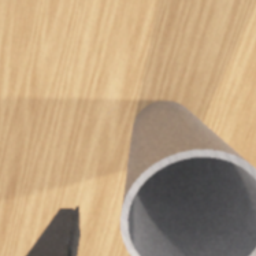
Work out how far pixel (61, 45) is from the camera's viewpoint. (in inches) 9.3 inches
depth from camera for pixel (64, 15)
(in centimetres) 23.1 centimetres
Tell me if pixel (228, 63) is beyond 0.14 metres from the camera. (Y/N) Y
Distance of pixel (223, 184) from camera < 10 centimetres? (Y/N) N
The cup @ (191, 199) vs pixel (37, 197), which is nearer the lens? The cup @ (191, 199)
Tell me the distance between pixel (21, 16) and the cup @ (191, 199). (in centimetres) 15.5 centimetres
